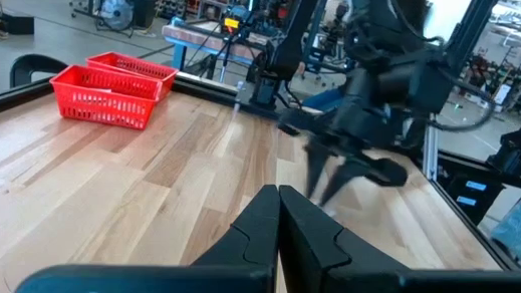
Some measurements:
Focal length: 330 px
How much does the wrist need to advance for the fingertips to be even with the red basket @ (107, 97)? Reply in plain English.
The approach depth from the fingertips to the red basket @ (107, 97) is about 38.2 cm.
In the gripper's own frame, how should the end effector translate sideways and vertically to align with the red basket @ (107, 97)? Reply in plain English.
Aligning the claw with the red basket @ (107, 97) in the tool frame takes 22.6 cm left and 3.9 cm down.
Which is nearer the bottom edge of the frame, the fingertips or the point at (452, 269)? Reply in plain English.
The point at (452, 269) is closer to the bottom edge than the fingertips.
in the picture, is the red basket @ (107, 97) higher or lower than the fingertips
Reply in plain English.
The red basket @ (107, 97) is higher in the picture.
